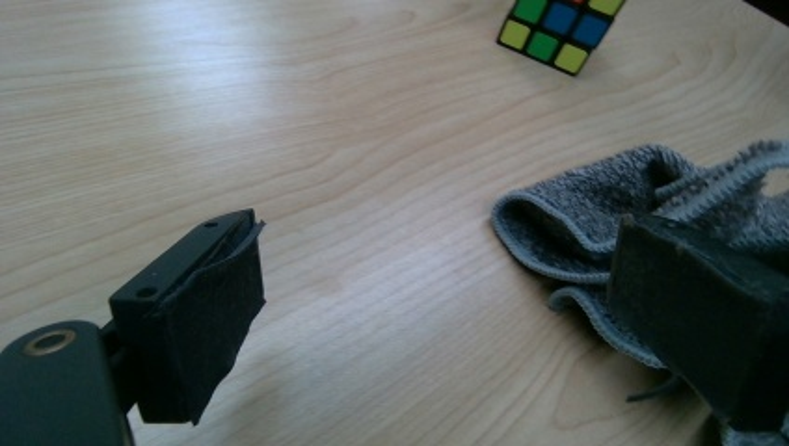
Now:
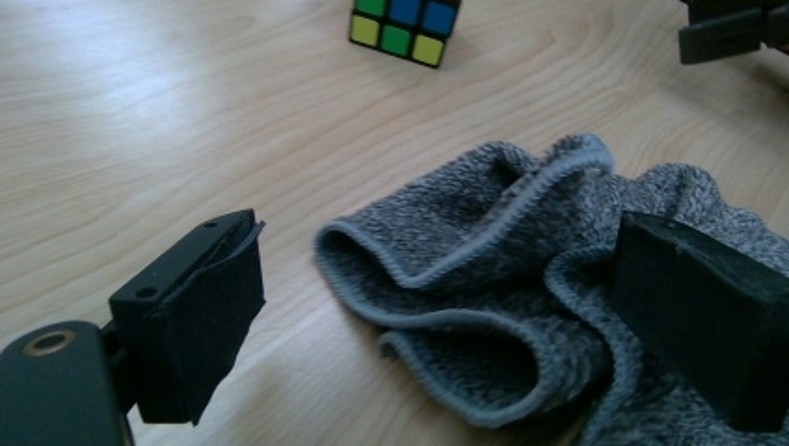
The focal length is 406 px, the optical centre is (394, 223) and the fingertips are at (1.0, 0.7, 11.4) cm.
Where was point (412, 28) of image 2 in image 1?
[561, 37]
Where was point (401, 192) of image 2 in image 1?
[561, 178]
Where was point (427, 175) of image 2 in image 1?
[585, 166]
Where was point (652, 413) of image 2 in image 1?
out of view
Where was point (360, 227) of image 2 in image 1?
[542, 199]
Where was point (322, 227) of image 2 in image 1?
[505, 195]
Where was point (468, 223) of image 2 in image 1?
[617, 213]
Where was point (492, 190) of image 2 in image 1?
[642, 187]
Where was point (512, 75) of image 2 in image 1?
[643, 90]
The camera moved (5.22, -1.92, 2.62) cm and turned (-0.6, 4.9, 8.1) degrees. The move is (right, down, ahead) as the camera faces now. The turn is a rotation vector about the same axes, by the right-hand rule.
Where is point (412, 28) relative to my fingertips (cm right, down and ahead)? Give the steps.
Same point in image 1: (561, 37)
Lens distortion: small
Corrected for the turn = (561, 37) rotated by (0.6, -4.9, -8.1) degrees = (495, 18)
Shift in x = 495 - 412 = 83 px
Pixels from centre = 495 - 394 = 101 px
Depth = (focal length * move right - pixels from centre * move ahead) / shift = (406 * 5.22 - 101 * 2.62) / 83 = (2119.32 - 264.62) / 83 = 1854.7 / 83 = 22.3 cm
Right of the camera = (x - centre x) * depth / focal length = (412 - 394) * 22.3 / 406 = 1.0 cm
Down from the camera = (y - centre y) * depth / focal length = (28 - 223) * 22.3 / 406 = -10.7 cm
Offset = (right, down, depth) - fingertips = (1.0, -10.7, 22.3) - (1.0, 0.7, 11.4) = (0.0, -11.4, 10.9) cm
Is that point where the fingertips would close? no
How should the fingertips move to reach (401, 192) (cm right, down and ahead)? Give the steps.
Same point in image 1: (561, 178)
Lens distortion: small
Corrected for the turn = (561, 178) rotated by (0.6, -4.9, -8.1) degrees = (514, 155)
Shift in x = 514 - 401 = 113 px
Pixels from centre = 514 - 394 = 120 px
Depth = (focal length * move right - pixels from centre * move ahead) / shift = (406 * 5.22 - 120 * 2.62) / 113 = (2119.32 - 314.4) / 113 = 1804.92 / 113 = 16.0 cm
Right of the camera = (x - centre x) * depth / focal length = (401 - 394) * 16.0 / 406 = 0.3 cm
Down from the camera = (y - centre y) * depth / focal length = (192 - 223) * 16.0 / 406 = -1.2 cm
Offset = (right, down, depth) - fingertips = (0.3, -1.2, 16.0) - (1.0, 0.7, 11.4) = (-0.7, -1.9, 4.6) cm
Is that point where the fingertips would close? no
